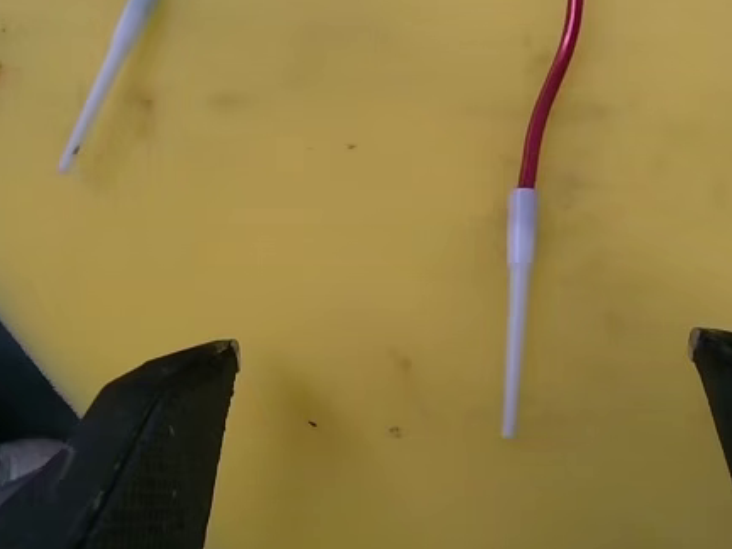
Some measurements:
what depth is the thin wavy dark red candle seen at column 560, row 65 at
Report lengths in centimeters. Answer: 12.4 centimeters
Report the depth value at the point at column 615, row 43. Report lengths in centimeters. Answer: 12.6 centimeters
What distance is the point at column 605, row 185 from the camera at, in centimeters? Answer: 11.9 centimeters
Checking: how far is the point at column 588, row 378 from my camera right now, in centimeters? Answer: 10.9 centimeters
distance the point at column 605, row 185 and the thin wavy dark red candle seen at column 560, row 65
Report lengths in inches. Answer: 1.0 inches
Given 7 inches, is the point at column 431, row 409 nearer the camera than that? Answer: yes
